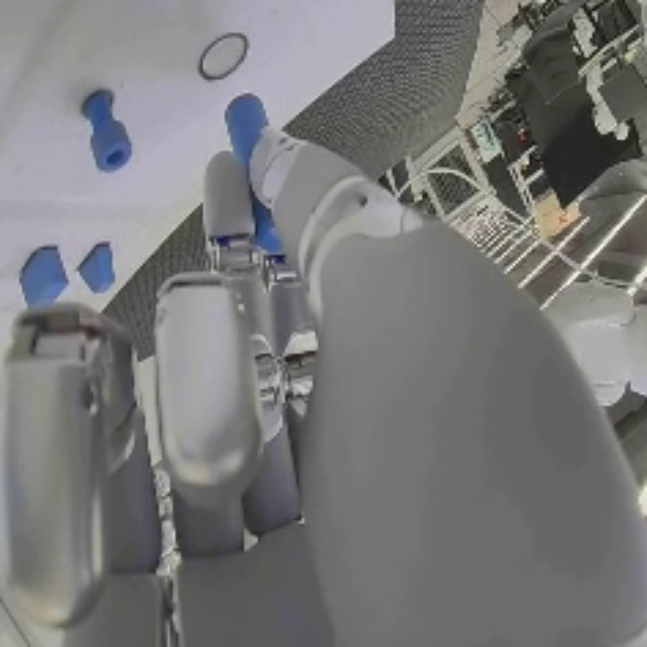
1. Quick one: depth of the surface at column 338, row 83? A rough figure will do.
0.23 meters.
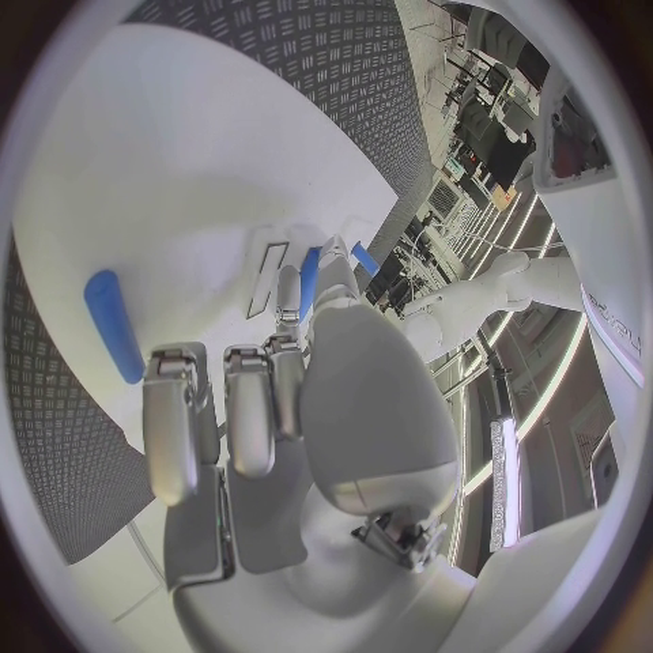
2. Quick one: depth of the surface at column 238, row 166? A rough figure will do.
0.07 meters.
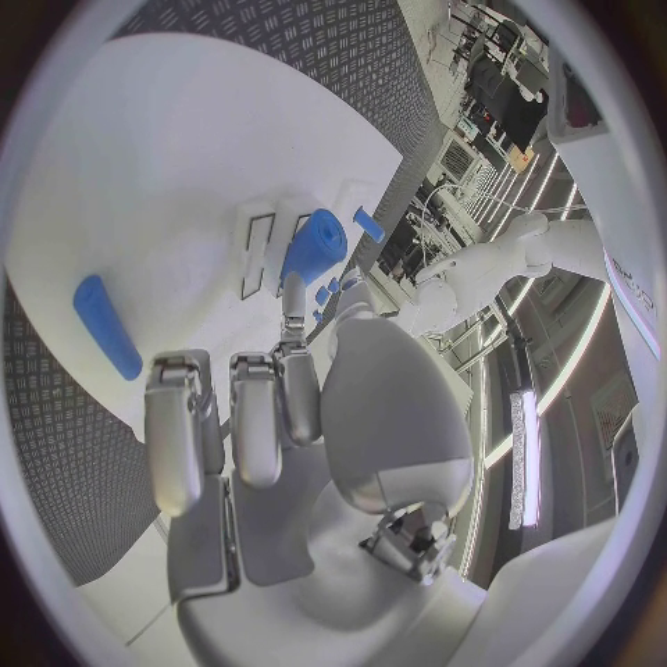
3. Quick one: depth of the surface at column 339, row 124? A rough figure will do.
0.11 meters.
